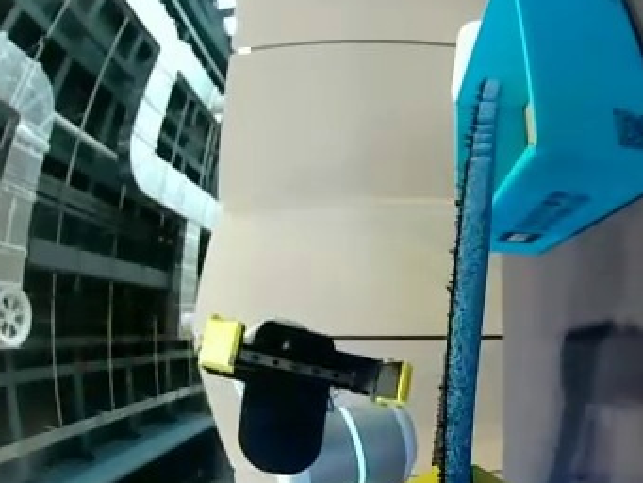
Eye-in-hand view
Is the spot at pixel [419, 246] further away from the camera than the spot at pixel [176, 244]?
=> nope
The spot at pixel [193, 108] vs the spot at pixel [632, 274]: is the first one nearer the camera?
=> nope
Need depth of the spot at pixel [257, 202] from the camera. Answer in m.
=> Roughly 1.92 m from the viewpoint.
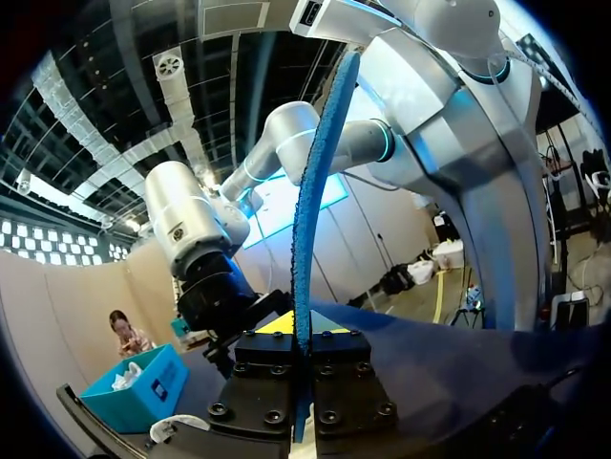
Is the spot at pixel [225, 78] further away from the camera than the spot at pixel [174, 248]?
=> yep
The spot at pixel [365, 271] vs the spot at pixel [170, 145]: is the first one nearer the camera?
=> yep
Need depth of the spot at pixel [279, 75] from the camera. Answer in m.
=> Roughly 3.74 m from the viewpoint.
